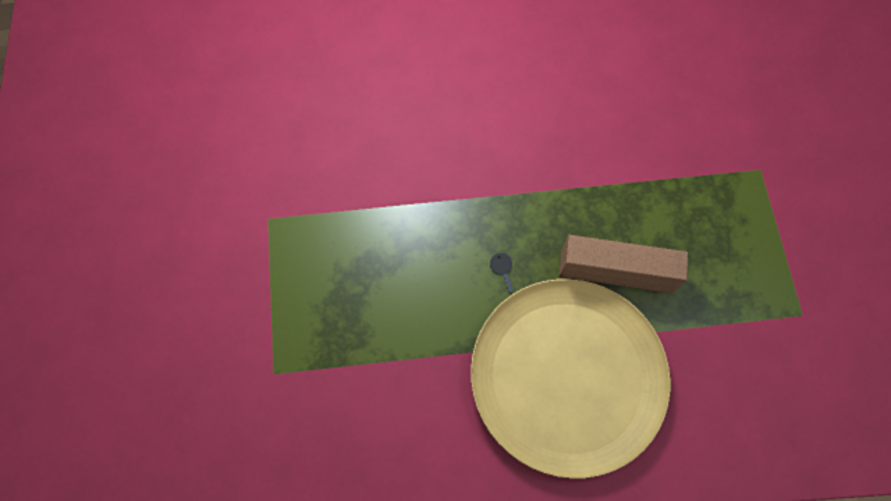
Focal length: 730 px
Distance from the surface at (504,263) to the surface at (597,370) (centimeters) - 17 cm
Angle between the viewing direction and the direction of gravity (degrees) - 20°
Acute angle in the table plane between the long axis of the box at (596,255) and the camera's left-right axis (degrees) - 9°
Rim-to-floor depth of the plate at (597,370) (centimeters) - 2 cm
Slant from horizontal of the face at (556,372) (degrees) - 0°
